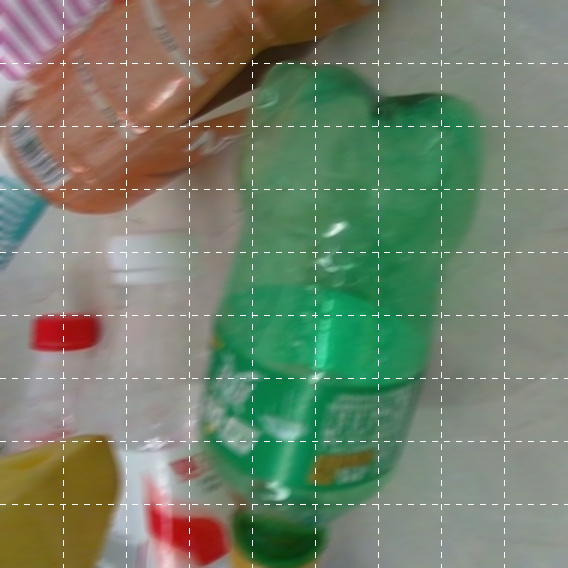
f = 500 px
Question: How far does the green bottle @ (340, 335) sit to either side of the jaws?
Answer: 6 millimetres to the left

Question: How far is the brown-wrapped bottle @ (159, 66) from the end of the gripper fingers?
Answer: 124 millimetres

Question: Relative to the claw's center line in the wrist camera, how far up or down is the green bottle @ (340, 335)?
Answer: 9 millimetres up

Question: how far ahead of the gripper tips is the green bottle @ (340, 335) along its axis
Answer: 28 millimetres

